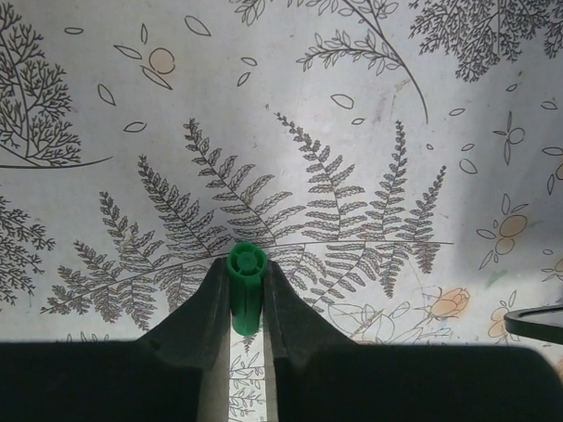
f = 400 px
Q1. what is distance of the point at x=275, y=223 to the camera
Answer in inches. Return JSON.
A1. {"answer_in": 5.8}

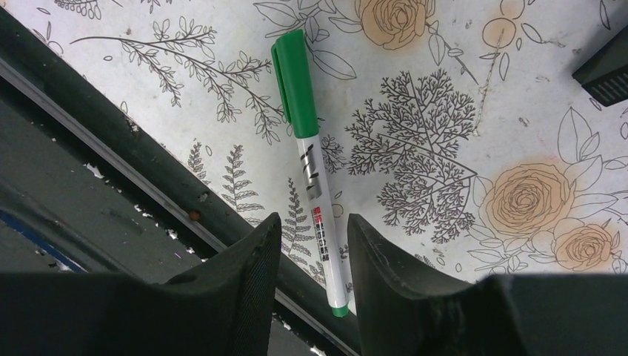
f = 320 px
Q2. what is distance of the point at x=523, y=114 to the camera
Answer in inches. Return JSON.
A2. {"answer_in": 5.4}

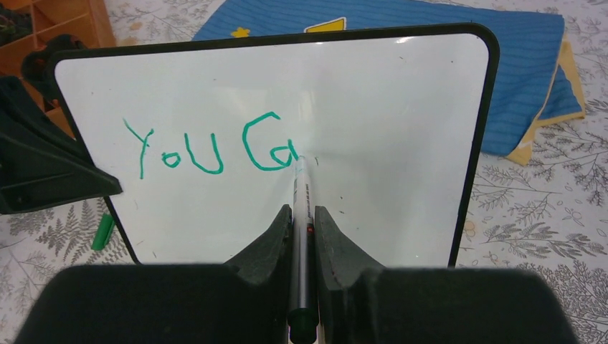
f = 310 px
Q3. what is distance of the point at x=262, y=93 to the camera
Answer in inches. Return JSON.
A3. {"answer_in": 8.1}

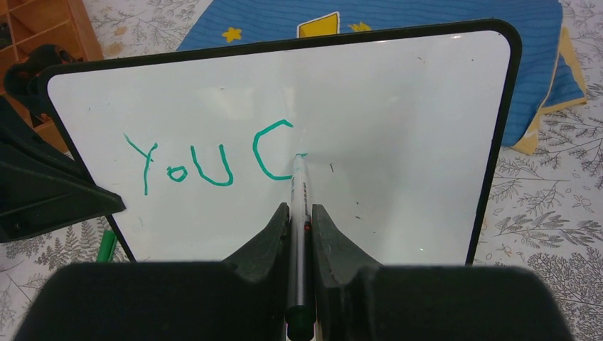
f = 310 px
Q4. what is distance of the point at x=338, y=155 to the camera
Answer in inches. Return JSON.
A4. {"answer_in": 8.2}

